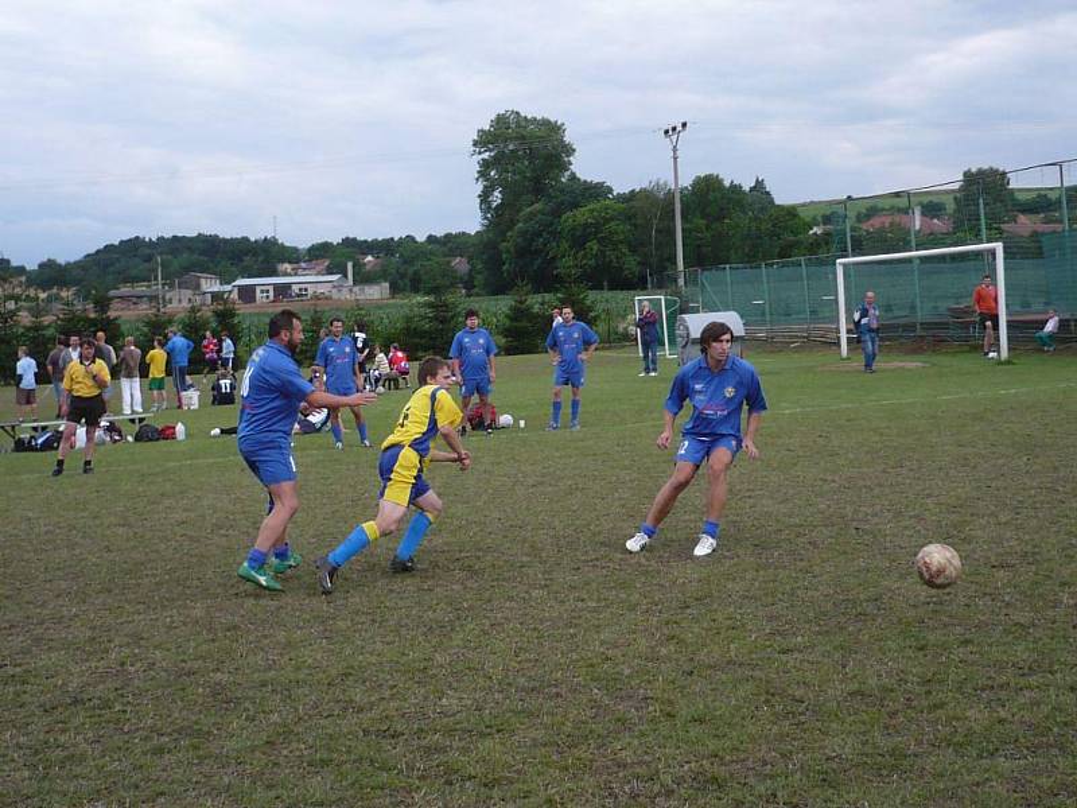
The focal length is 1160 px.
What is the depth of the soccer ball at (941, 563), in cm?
703.5
